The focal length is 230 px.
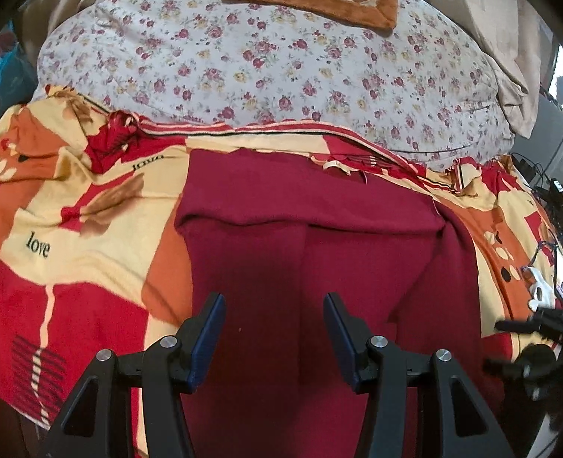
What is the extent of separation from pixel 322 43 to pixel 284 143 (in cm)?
25.2

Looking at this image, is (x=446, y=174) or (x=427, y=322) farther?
(x=446, y=174)

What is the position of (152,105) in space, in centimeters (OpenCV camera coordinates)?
(-25.5, -25.0, 35.6)

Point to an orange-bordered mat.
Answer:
[312,5]

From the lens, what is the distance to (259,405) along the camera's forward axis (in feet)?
0.385

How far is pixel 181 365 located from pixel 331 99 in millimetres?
482

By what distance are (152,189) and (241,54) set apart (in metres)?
0.330

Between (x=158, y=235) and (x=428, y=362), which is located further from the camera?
(x=158, y=235)

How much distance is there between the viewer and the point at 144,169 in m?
0.283

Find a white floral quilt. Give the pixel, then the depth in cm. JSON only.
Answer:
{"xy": [268, 69], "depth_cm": 36.9}

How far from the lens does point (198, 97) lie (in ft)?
1.219

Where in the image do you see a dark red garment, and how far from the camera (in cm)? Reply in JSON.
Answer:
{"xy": [305, 256], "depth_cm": 21.0}

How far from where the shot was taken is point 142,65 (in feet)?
1.064

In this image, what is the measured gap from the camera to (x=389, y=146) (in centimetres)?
45.7

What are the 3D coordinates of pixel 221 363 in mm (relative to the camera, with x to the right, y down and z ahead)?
(-41, 92, 134)

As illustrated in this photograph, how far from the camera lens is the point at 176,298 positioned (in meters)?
0.170

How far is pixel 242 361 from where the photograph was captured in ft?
0.447

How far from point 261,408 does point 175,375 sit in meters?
0.091

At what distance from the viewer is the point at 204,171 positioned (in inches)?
10.13

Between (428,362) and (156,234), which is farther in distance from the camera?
(156,234)
